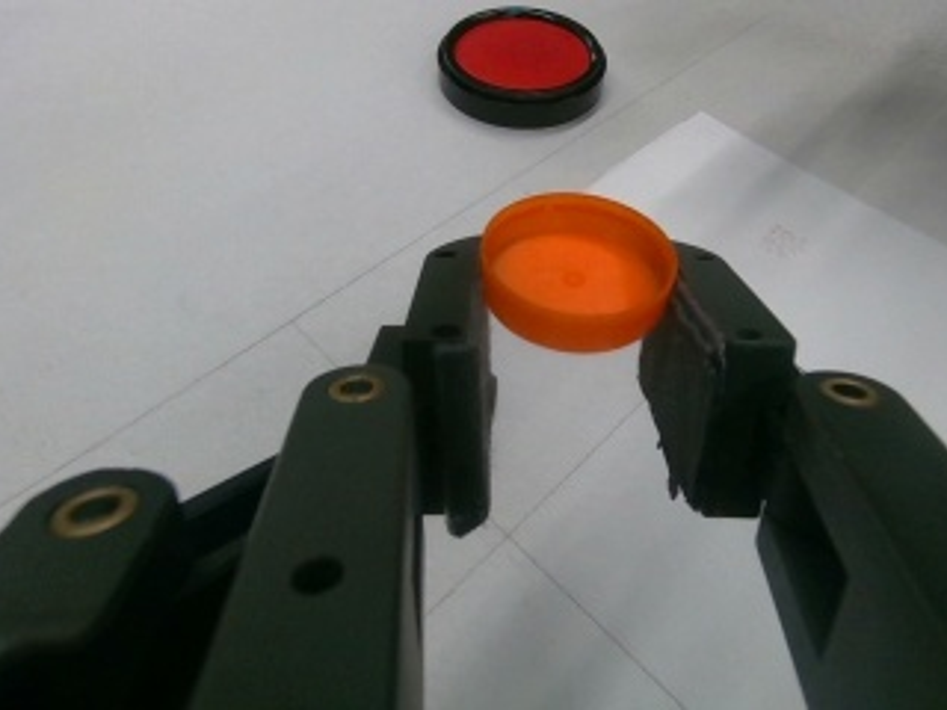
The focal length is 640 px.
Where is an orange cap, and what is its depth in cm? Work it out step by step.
Pixel: (578, 258)
Endpoints: (483, 272), (676, 272)
Size in the image = 676 - 483 = 193 px
True size: about 3.2 cm
Depth = focal length * true size / size in the image = 640 * 3.2 / 193 = 10.6 cm
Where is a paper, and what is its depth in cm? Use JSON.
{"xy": [901, 315], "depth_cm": 20.5}
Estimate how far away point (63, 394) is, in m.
0.170
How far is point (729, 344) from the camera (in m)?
0.084
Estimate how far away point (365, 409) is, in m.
0.076
